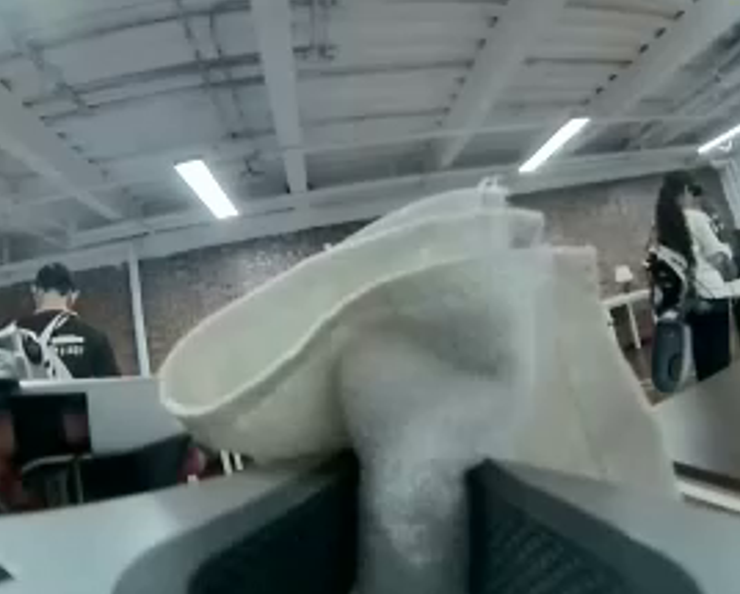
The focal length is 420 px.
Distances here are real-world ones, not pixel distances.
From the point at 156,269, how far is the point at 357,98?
2.870 metres

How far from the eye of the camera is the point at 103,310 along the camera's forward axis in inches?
168.25

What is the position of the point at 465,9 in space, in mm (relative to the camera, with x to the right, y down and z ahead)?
(588, -1851, 2260)

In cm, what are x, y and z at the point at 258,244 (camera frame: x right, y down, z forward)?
(-123.1, -56.0, 450.7)

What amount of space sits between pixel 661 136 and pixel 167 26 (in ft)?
17.625

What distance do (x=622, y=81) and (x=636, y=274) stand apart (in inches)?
99.19

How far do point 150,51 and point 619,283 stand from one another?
5.248 metres

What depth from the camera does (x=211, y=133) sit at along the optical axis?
329.5cm

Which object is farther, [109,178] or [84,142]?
[109,178]

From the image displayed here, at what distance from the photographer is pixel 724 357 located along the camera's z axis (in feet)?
6.146

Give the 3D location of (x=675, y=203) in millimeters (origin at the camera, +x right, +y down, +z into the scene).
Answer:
(1684, -488, 1905)

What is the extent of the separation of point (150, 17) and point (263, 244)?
2787 mm

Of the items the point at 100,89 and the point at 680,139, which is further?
the point at 680,139

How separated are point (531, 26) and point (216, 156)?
2645 mm

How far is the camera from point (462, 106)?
10.823 feet

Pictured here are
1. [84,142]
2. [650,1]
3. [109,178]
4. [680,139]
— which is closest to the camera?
[650,1]

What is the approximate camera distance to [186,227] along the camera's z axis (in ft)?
14.453

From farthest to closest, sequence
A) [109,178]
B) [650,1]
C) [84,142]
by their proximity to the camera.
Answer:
[109,178] > [84,142] > [650,1]

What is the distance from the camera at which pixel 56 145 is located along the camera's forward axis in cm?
272.6

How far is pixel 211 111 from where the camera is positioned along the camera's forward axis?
116.35 inches

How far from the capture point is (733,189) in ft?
13.913

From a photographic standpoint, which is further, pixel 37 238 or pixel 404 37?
pixel 37 238

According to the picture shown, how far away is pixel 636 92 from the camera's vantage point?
3.134 m
